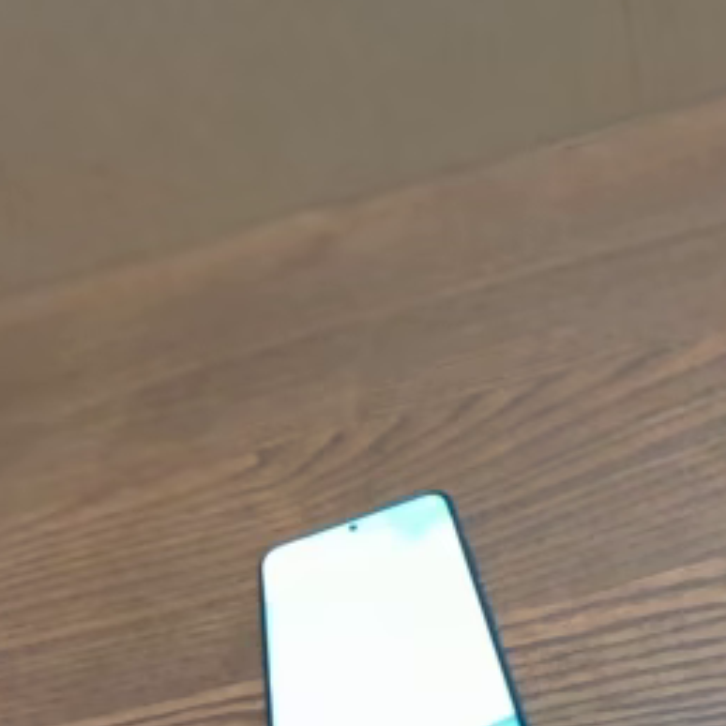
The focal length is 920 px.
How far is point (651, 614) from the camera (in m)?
0.28
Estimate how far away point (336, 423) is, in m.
0.41
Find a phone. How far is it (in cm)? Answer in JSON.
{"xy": [398, 721], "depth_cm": 26.6}
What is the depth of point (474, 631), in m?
0.29
